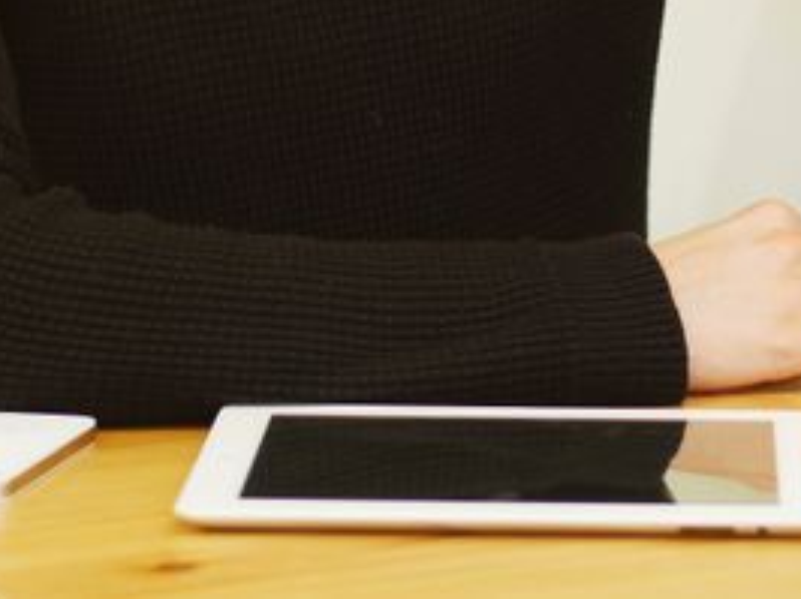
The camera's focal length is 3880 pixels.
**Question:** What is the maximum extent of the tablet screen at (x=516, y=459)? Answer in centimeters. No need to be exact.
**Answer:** 19 centimeters.

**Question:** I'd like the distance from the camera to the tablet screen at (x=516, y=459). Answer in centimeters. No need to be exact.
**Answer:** 145 centimeters.

